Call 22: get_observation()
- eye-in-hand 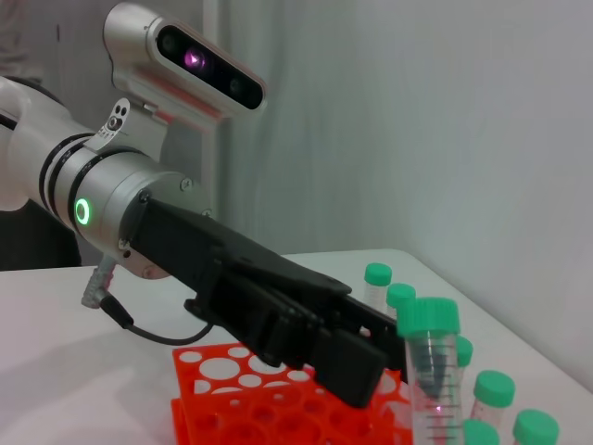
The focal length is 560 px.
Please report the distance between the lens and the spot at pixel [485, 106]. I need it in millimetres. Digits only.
659
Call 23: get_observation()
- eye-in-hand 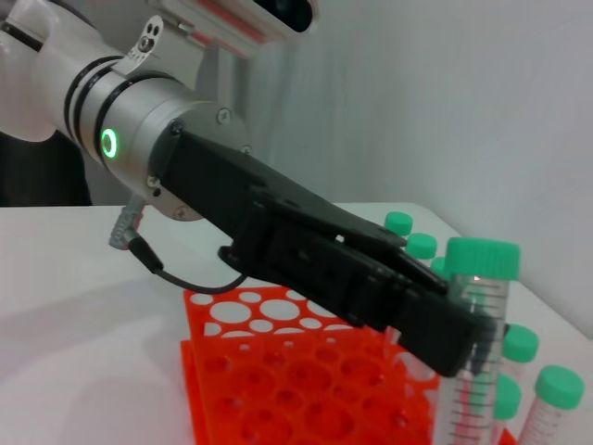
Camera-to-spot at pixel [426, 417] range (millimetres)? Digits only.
375
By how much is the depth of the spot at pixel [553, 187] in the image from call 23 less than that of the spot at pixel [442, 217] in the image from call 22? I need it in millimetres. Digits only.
144
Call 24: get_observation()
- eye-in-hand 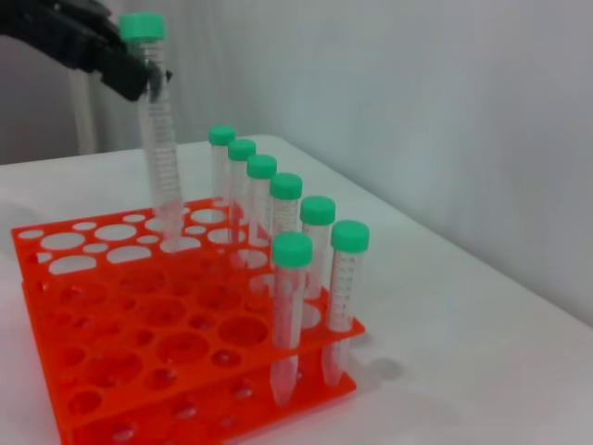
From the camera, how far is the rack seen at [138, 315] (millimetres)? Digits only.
380
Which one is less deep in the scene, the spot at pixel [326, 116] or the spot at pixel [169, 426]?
spot at pixel [169, 426]
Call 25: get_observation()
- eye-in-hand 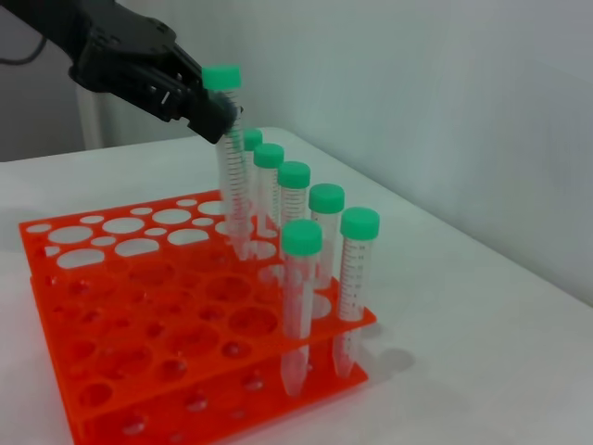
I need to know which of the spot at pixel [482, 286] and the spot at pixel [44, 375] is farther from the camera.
spot at pixel [482, 286]
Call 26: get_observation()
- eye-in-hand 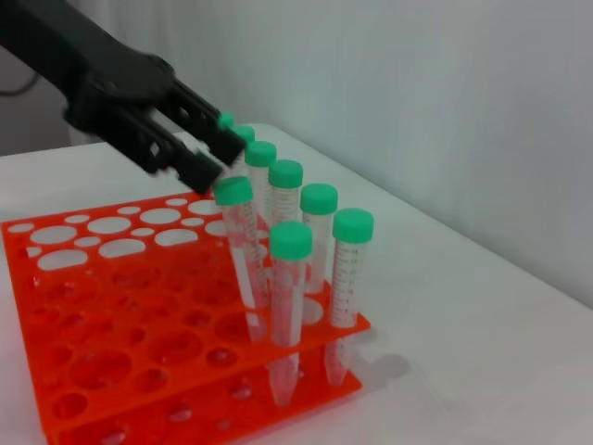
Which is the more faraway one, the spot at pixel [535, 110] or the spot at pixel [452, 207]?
spot at pixel [452, 207]
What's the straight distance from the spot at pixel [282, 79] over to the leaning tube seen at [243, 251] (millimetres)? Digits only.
482
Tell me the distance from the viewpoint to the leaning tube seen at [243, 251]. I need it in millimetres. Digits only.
344
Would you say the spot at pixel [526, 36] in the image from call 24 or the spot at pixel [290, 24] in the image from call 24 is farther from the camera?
spot at pixel [290, 24] in the image from call 24
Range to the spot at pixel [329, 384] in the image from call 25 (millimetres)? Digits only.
377
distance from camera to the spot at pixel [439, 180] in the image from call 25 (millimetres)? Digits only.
607
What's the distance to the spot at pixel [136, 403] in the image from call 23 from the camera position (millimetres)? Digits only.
411
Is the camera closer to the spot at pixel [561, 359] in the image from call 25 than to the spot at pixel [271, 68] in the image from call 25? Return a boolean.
true
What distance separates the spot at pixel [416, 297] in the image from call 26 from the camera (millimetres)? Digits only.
473
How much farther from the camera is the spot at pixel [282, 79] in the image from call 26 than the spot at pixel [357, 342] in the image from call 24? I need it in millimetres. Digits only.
336
